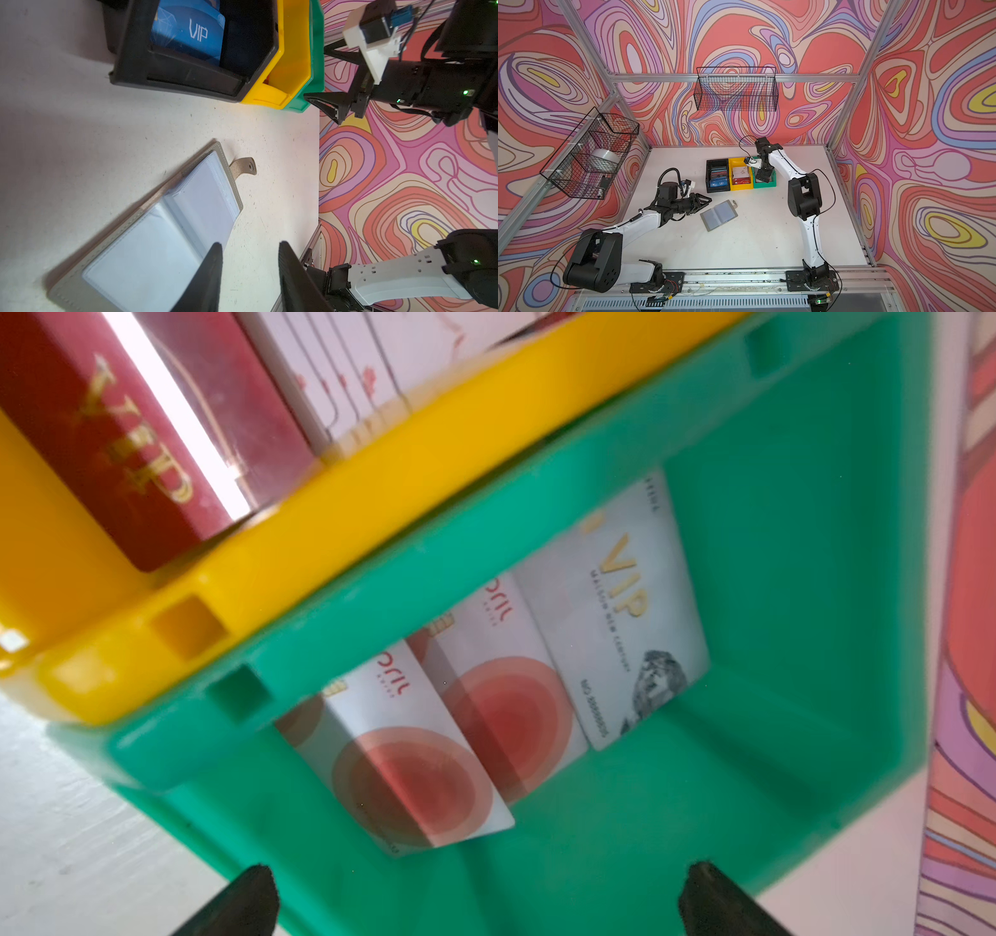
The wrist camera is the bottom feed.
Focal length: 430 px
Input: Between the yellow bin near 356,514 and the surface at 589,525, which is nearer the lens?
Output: the yellow bin near 356,514
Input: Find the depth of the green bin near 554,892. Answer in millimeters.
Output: 129 millimeters
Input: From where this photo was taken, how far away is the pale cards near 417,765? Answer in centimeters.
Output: 13.6 centimeters
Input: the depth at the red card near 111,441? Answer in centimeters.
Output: 9.3 centimeters
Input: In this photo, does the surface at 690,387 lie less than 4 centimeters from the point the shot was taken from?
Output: no
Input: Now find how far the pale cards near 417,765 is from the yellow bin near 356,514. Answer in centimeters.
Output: 9.8 centimeters
